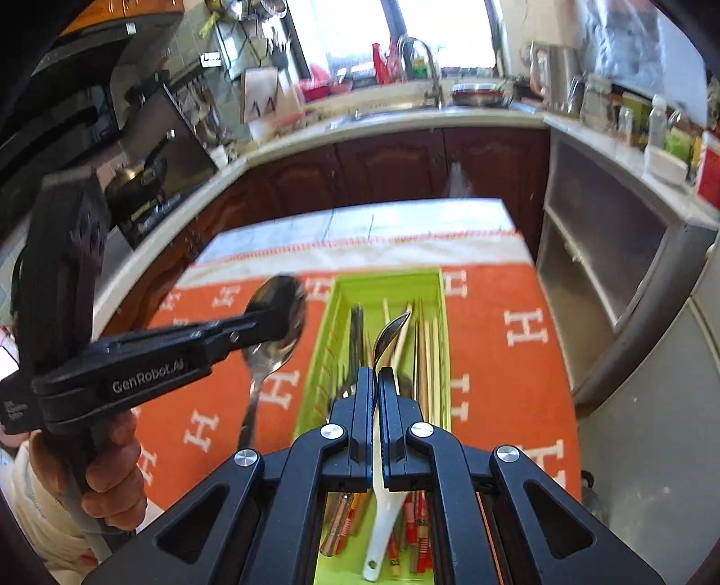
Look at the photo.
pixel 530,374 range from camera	23.0 cm.
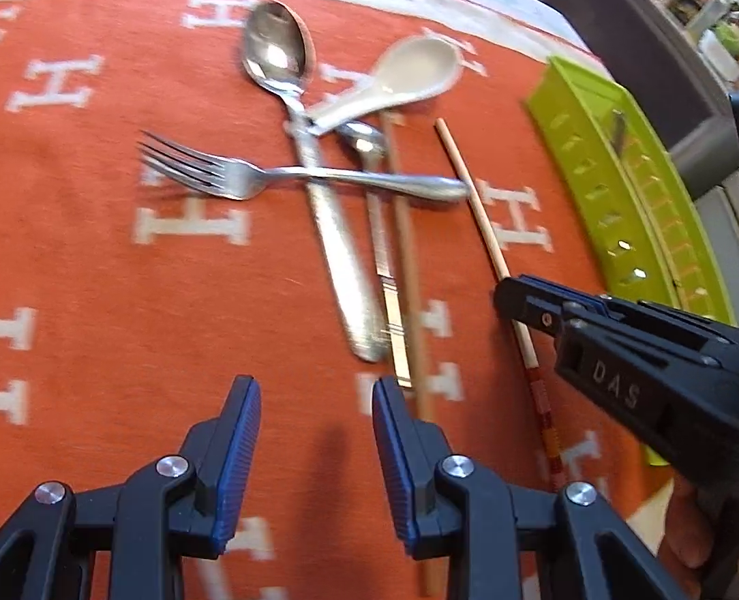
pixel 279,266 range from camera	16.8 cm.
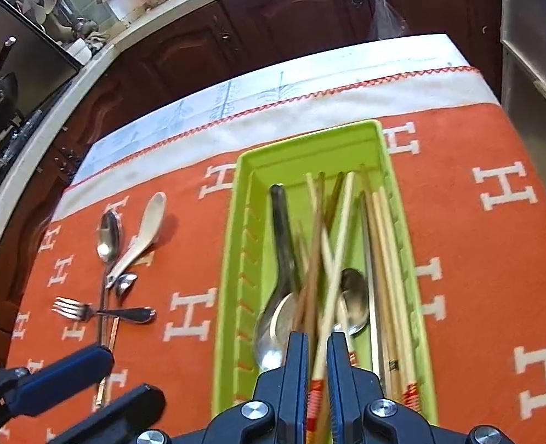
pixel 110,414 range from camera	10.0 cm.
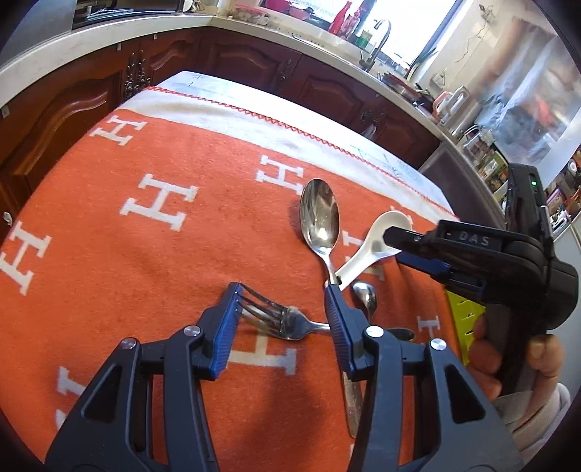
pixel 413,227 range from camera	27.0 cm.
